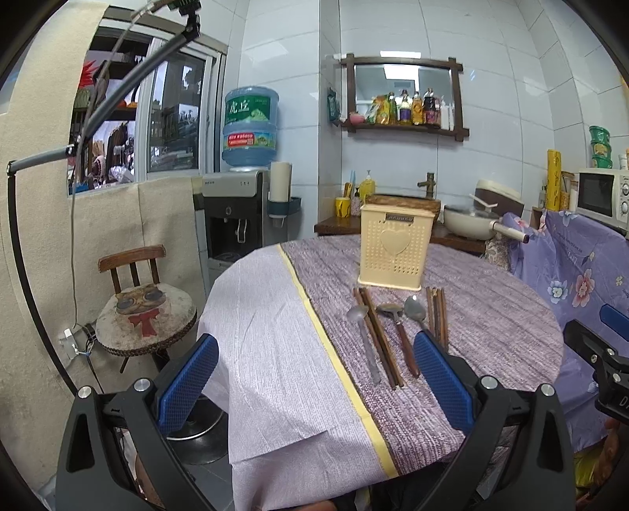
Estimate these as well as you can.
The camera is twenty centimetres above the table.
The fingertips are twelve centimetres off the table.
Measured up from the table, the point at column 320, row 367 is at zero centimetres.
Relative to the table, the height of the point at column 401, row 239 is ten centimetres.
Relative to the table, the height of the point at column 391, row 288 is zero centimetres.
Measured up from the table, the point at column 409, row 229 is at twelve centimetres.
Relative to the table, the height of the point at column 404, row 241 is ten centimetres.
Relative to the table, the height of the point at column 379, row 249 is eight centimetres.
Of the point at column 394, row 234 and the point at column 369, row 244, the point at column 369, row 244 is lower.
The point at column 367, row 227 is twelve centimetres above the table.
